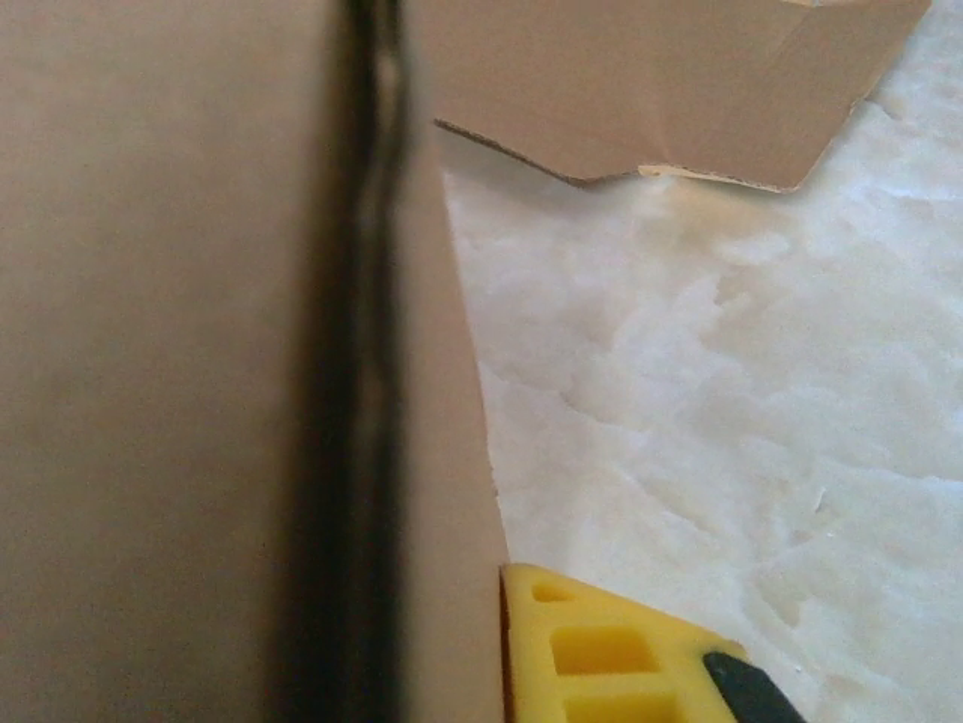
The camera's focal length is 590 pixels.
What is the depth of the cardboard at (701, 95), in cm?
25.2
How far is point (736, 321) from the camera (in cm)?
19.6
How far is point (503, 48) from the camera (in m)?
0.300
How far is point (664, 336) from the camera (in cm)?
19.6
